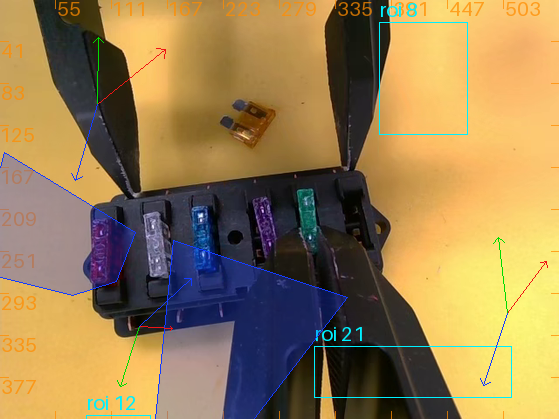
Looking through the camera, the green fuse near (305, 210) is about 10.8 centimeters away.
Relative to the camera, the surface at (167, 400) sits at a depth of 11.7 centimeters.
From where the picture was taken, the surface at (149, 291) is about 10.0 centimeters away.
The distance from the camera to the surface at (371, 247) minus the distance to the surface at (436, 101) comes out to -3.5 centimeters.
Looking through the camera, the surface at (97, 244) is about 9.9 centimeters away.
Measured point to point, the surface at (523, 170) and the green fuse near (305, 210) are 9.9 centimeters apart.
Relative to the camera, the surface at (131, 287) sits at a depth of 10.3 centimeters.
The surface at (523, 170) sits 13.9 centimeters from the camera.
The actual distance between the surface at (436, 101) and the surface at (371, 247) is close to 7.8 centimeters.
